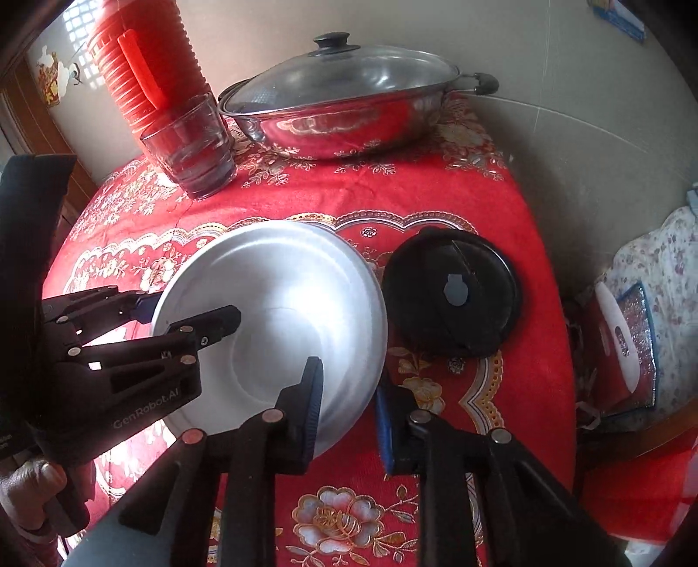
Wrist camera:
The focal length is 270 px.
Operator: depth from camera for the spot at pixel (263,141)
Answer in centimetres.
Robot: Approximately 23.8 cm.
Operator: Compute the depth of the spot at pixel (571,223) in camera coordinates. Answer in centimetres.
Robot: Roughly 48.9 cm.
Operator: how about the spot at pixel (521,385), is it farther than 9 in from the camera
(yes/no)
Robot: no
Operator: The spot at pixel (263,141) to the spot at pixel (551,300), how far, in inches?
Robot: 11.6 in or so.
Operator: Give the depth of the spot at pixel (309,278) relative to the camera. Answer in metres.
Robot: Approximately 0.151 m.
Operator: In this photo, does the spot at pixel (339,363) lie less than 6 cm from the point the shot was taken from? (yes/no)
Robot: no
